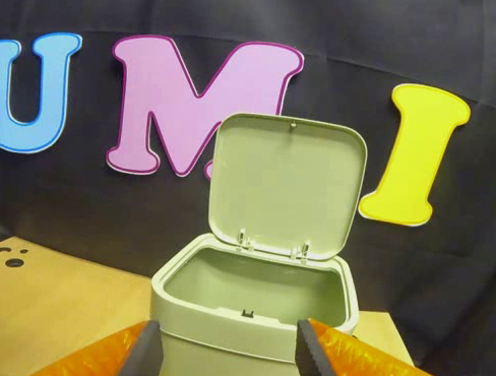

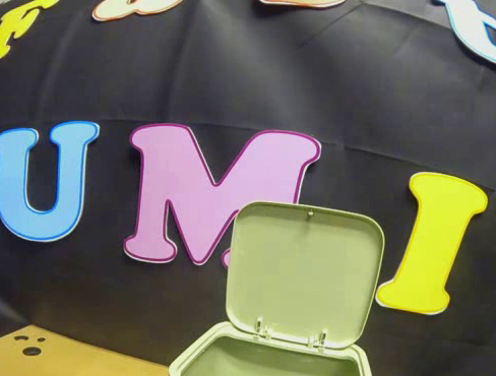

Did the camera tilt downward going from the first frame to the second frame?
no

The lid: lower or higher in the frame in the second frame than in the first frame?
lower

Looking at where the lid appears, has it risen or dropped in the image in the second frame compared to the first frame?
dropped

